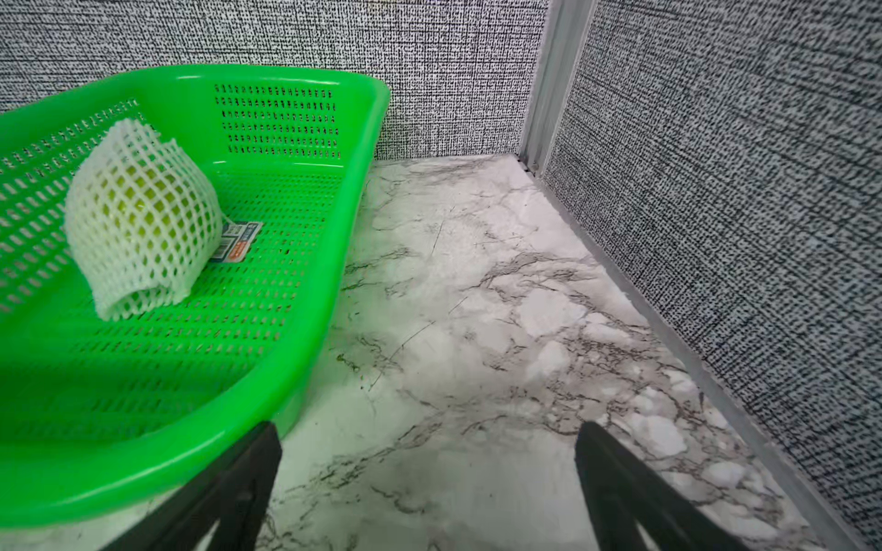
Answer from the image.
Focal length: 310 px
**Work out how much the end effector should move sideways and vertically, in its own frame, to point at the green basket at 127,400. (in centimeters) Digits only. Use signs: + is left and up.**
[17.9, -5.9]

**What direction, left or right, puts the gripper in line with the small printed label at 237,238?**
left

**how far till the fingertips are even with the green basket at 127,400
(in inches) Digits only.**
2.6

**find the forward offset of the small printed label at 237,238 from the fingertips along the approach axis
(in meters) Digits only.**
0.201

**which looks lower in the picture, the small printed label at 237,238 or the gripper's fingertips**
the gripper's fingertips

